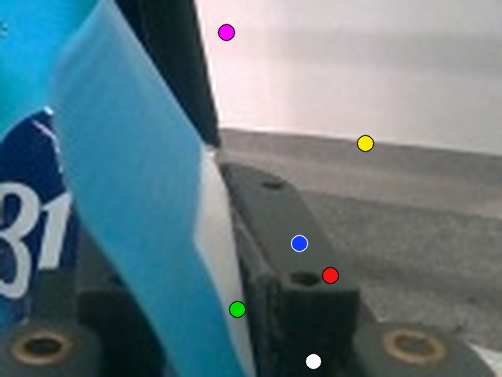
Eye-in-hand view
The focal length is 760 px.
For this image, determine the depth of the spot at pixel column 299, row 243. Approx. 8.7 cm
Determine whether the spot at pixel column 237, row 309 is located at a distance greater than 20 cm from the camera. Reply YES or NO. NO
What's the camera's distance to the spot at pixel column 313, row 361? Approx. 7.9 cm
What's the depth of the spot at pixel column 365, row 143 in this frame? Approx. 188.1 cm
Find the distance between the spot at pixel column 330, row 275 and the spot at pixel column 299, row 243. Approx. 0.7 cm
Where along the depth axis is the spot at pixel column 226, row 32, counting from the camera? Approx. 192.7 cm
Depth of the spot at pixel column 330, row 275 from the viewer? Approx. 8.1 cm
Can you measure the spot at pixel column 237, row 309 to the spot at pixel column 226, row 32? Approx. 189.0 cm
